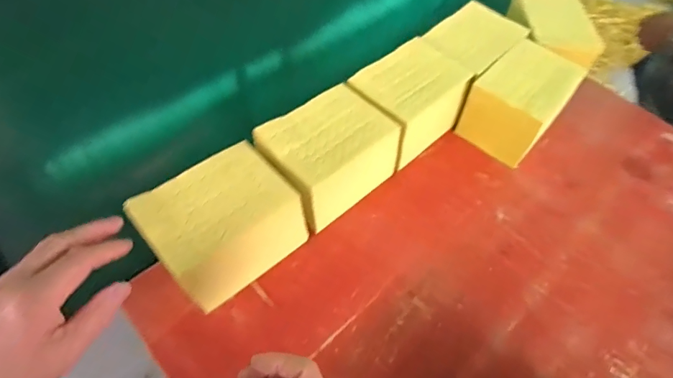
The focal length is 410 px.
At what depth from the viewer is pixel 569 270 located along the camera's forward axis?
579mm

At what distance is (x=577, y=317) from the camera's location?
54.2 centimetres

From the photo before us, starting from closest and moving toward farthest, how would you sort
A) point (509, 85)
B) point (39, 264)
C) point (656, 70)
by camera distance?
point (39, 264) → point (509, 85) → point (656, 70)

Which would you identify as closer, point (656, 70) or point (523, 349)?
point (523, 349)

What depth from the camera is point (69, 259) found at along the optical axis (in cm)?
31.0

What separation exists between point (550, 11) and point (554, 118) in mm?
185

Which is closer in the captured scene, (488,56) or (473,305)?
(473,305)

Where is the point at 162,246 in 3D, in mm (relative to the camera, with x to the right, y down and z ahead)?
(-187, 61, 442)

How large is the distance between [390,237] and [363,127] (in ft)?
0.523

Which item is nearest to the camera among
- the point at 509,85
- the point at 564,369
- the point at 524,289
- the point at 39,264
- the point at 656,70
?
the point at 39,264

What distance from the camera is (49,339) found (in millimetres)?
283

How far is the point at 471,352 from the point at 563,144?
0.398 meters

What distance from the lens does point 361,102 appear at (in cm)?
57.7

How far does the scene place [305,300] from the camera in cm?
53.1

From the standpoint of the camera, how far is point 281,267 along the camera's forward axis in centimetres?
55.2

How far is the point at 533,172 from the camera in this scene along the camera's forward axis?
0.670 m

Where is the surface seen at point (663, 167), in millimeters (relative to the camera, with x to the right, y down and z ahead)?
(554, -37, 698)

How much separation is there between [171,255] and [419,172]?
383 mm

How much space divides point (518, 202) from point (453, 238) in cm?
13.2

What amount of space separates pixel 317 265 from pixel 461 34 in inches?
17.57

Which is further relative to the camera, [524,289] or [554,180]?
[554,180]

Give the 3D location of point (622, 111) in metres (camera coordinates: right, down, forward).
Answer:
(0.520, -0.141, 0.749)

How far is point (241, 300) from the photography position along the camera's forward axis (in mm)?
522
